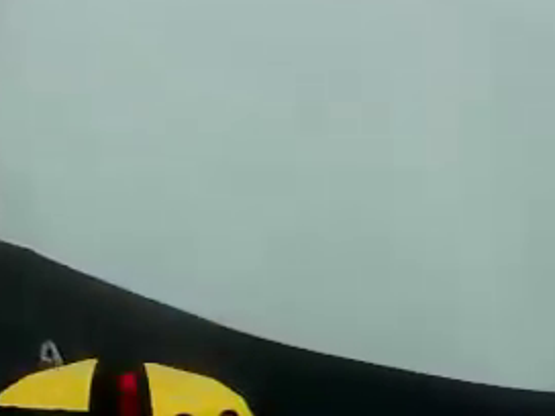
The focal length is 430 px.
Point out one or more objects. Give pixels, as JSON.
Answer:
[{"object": "thin red pen", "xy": [131, 400]}]

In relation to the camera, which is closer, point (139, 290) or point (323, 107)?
point (323, 107)

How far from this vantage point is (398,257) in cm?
40.9

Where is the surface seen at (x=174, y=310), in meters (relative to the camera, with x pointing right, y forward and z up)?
(-0.121, 0.509, -0.127)

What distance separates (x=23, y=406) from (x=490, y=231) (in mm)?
391

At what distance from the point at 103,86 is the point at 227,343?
36.9cm

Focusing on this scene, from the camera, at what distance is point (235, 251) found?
0.481 meters

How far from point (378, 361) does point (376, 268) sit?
3.88 inches

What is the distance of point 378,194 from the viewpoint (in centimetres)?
41.0

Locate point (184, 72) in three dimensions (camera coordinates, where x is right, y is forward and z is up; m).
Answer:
(-0.103, 0.476, 0.158)

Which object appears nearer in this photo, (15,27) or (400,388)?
(400,388)

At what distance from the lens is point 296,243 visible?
1.480ft

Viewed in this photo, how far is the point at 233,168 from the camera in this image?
18.45 inches

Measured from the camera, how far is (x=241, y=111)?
0.455m

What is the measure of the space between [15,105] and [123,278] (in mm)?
363

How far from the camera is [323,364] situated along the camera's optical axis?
0.416 m

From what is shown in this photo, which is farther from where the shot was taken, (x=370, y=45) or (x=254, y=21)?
(x=254, y=21)

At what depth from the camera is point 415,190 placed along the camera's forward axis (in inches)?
15.56
